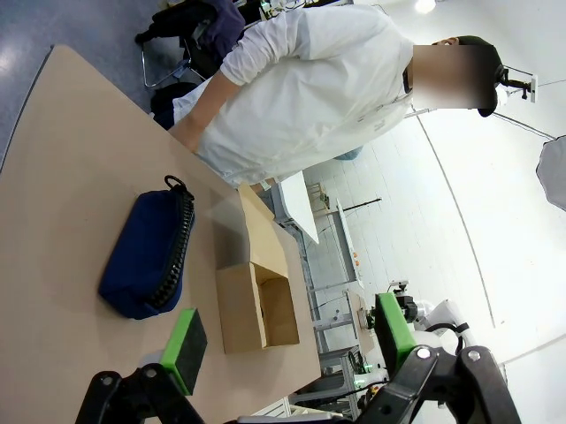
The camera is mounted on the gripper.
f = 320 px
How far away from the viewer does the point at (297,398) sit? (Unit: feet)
8 ft
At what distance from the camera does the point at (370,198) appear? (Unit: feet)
15 ft
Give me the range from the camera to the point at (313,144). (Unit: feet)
3 ft
